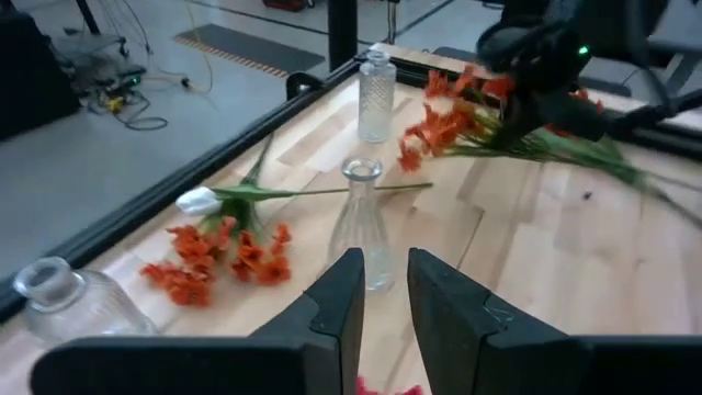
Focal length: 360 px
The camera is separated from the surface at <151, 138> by 6.8 feet.
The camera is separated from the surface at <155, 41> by 10.2 feet.
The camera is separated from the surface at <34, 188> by 5.7 feet.
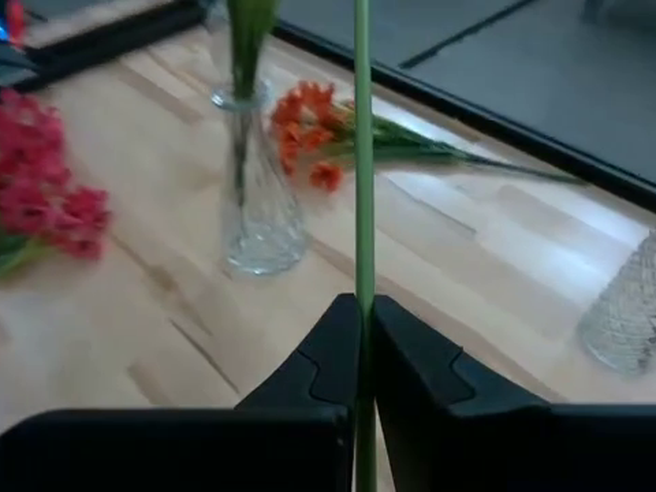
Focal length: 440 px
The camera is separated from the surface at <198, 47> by 2.0 feet.
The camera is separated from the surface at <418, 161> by 1.4 feet.
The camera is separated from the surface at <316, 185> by 1.4 feet.
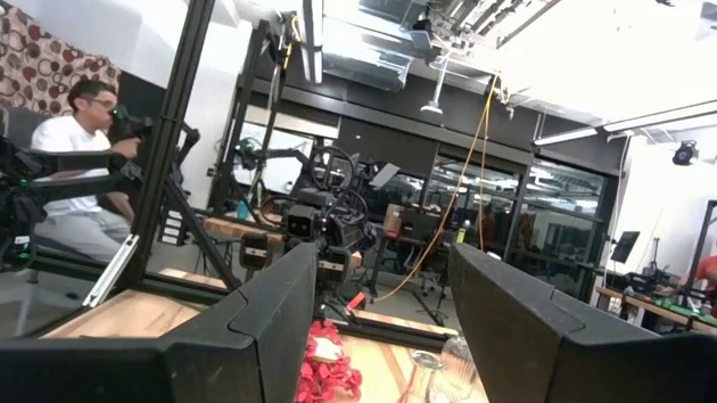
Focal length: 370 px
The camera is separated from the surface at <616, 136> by 15.1 feet.
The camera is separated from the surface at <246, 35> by 12.0 feet.
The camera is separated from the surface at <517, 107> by 15.2 feet.
